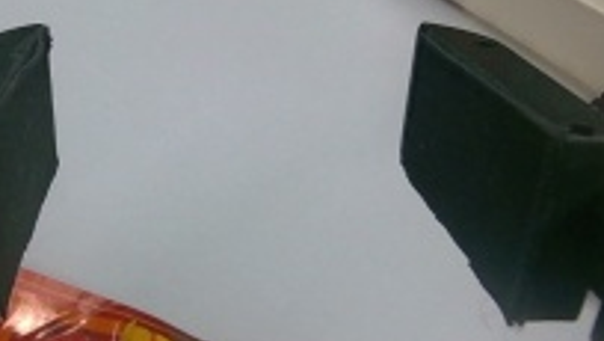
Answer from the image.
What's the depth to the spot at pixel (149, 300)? 26.1 cm
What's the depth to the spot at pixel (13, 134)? 7.9 cm
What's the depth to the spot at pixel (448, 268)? 30.1 cm
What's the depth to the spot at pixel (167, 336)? 24.4 cm
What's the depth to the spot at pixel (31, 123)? 8.6 cm
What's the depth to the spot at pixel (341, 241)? 29.9 cm
